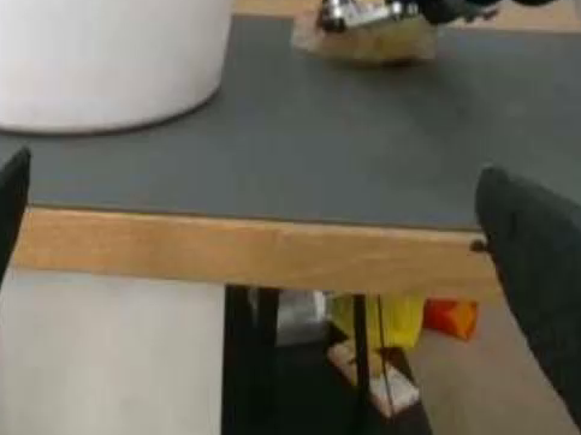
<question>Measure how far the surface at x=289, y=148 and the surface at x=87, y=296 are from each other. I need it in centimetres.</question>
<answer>80.2</answer>
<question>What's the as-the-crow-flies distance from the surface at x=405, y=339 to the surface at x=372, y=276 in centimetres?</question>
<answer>134.5</answer>
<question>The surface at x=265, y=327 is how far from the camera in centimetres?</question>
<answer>130.3</answer>
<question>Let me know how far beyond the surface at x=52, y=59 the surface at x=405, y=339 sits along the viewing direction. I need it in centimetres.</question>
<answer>129.7</answer>
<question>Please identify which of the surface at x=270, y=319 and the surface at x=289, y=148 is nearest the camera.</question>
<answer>surface at x=289, y=148</answer>
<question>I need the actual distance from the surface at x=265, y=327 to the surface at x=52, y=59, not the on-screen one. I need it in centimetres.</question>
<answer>105.2</answer>
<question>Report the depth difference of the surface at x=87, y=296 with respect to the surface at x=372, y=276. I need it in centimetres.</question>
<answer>75.4</answer>
